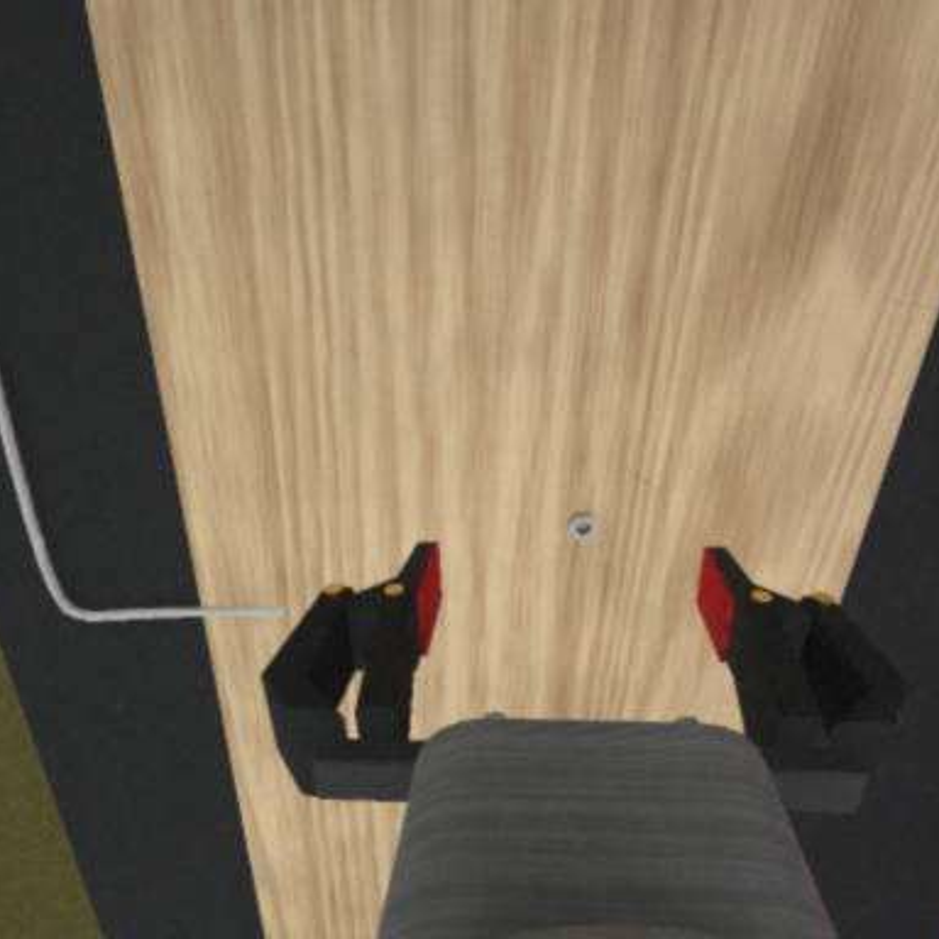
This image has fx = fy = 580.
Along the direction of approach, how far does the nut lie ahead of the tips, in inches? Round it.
4 inches
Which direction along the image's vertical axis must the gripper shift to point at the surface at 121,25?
Up
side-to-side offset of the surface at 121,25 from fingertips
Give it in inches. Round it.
Left by 6 inches
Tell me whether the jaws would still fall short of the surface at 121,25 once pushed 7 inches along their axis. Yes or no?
No
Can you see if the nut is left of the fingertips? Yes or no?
No
